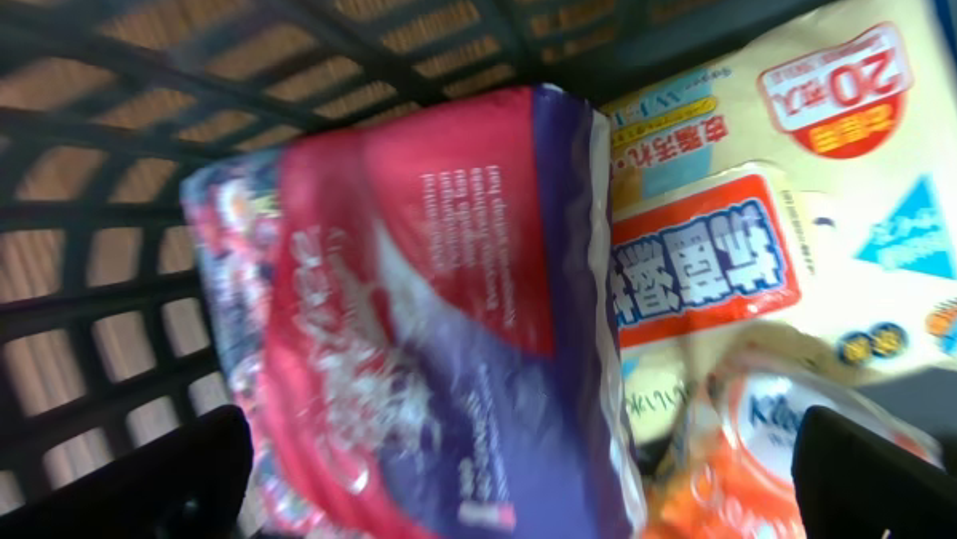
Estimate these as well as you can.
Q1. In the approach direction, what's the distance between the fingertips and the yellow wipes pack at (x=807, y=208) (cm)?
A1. 7.8 cm

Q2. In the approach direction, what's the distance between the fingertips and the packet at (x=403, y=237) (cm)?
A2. 4.8 cm

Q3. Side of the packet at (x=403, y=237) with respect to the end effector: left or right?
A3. Left

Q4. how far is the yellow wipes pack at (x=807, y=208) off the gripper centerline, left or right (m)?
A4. Right 0.092 m

